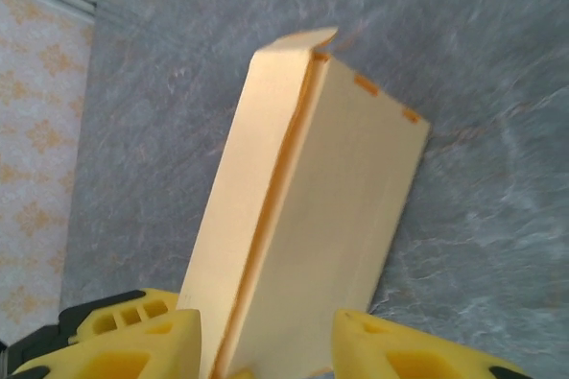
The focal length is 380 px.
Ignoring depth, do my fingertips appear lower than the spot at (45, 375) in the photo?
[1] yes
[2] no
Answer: 2
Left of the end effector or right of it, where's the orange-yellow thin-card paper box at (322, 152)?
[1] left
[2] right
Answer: 2
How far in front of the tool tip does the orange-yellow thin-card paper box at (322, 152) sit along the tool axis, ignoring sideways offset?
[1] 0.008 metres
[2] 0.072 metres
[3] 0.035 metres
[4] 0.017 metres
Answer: 2
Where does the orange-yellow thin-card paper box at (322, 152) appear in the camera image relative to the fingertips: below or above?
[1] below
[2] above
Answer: 2
